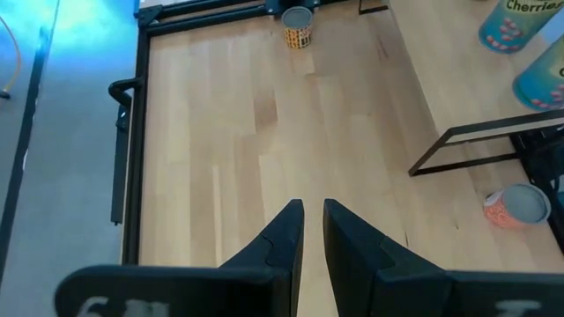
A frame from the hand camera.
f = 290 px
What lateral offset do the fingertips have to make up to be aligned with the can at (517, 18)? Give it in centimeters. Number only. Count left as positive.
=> -29.2
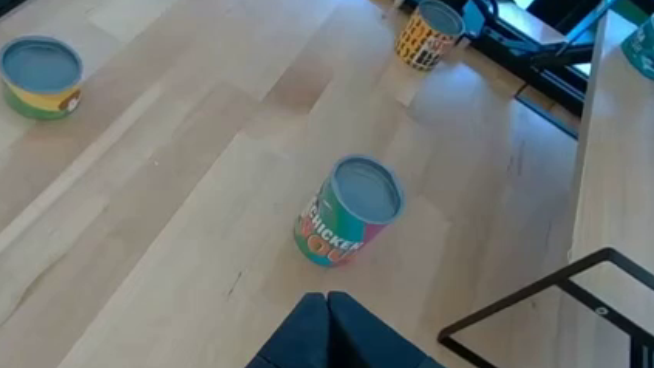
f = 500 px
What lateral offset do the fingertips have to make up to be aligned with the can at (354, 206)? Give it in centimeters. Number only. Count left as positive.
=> -5.1
